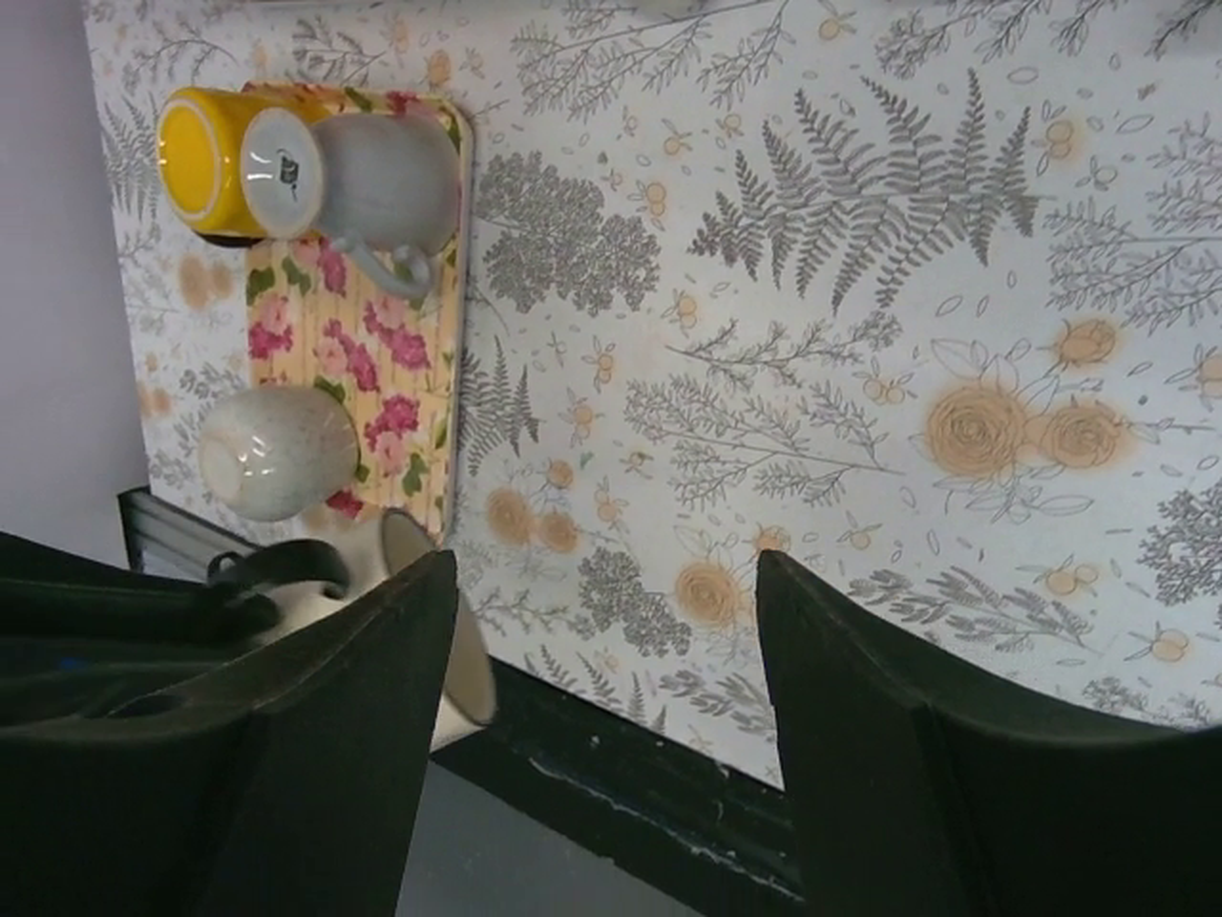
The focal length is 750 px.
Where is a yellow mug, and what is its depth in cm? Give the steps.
Pixel: (201, 125)
Opposite edges: (233, 236), (244, 93)
Span in pixels = √((244 - 233)² + (236 - 93)²) = 143 px
Physical span ≈ 8.2 cm
Distance from the camera = focal length · physical span / span in pixels = 750 · 8.2 / 143 = 43.0 cm
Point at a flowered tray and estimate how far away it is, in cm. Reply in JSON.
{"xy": [325, 329], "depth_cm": 54.5}
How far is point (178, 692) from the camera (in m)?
0.078
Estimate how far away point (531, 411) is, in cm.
46.9
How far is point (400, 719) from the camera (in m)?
0.108
